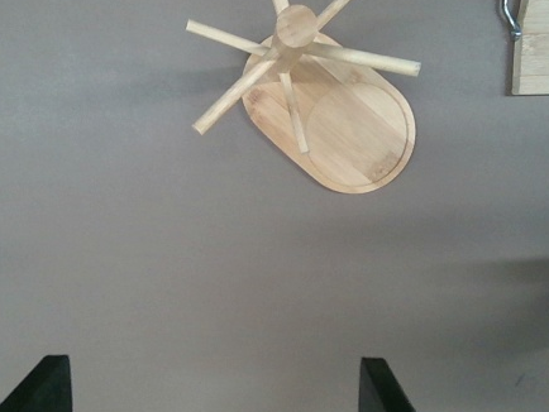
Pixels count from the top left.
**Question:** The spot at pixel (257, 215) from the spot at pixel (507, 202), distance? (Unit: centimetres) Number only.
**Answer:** 30.1

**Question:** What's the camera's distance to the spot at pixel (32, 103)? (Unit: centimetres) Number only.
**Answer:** 56.1

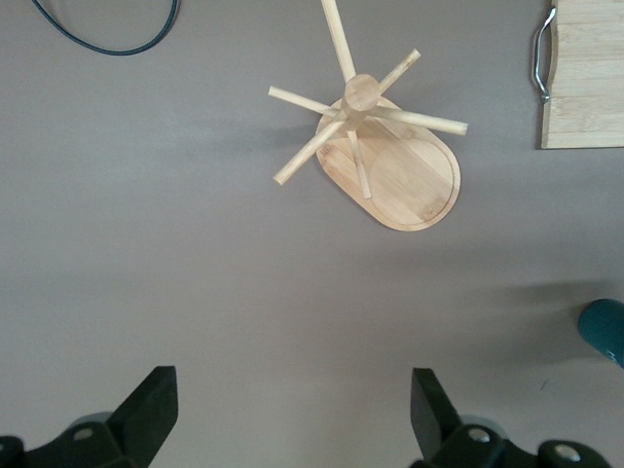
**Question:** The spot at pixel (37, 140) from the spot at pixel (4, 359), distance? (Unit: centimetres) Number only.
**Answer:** 34.8

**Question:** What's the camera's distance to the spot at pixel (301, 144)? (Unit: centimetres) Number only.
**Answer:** 55.8

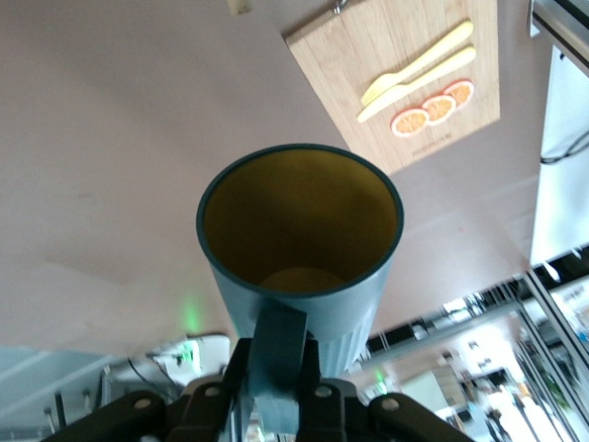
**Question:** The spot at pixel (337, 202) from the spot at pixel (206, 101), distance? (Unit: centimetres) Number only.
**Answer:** 35.7

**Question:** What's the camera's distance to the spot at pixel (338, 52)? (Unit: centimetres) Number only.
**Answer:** 46.6

